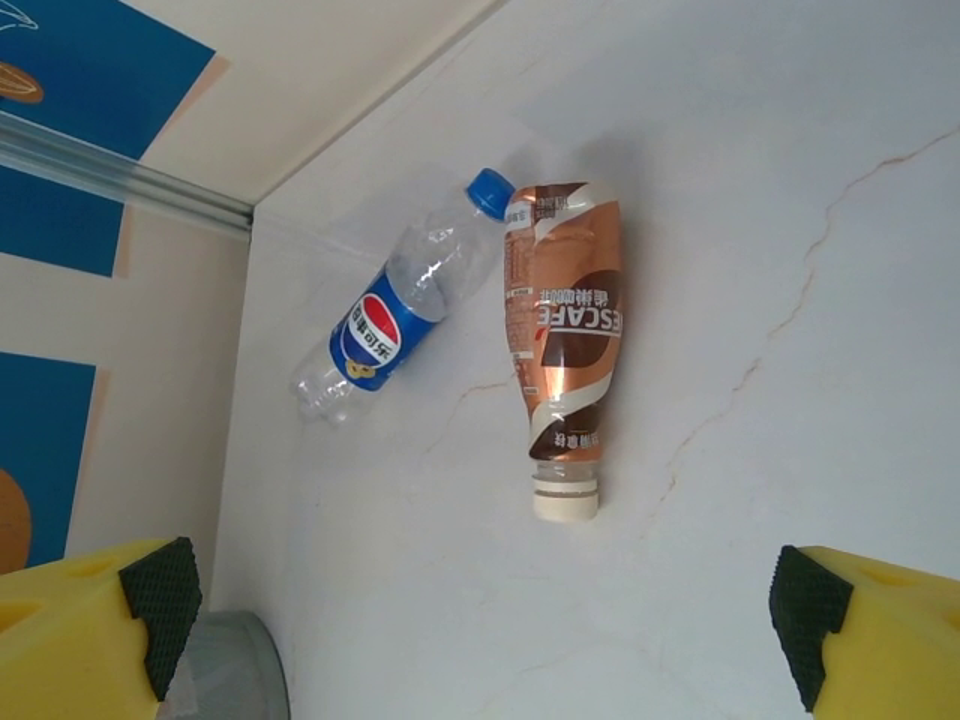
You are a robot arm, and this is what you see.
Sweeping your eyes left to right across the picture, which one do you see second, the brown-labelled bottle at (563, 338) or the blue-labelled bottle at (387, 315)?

The brown-labelled bottle.

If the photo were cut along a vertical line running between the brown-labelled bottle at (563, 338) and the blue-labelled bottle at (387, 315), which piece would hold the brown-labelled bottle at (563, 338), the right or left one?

Right.

